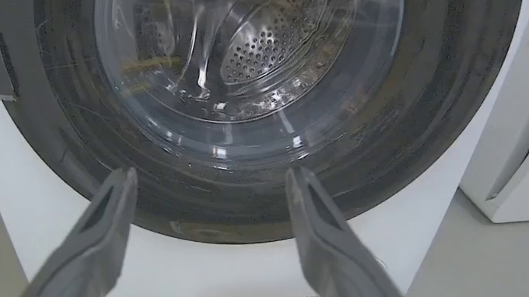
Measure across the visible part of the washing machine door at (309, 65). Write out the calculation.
Actual span ≈ 46.9 cm
Edges: (5, 65), (501, 65)
Span in pixels = 501 - 5 = 496 px
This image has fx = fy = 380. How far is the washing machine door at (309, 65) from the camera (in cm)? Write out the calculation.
Distance from the camera = focal length * actual span / span in pixels = 380 * 46.9 / 496 = 35.9 cm
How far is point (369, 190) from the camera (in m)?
0.441
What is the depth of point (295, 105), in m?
0.469
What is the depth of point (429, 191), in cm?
51.1
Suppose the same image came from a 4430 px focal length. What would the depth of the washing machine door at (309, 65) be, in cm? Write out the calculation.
Distance from the camera = focal length * actual span / span in pixels = 4430 * 46.9 / 496 = 418.9 cm
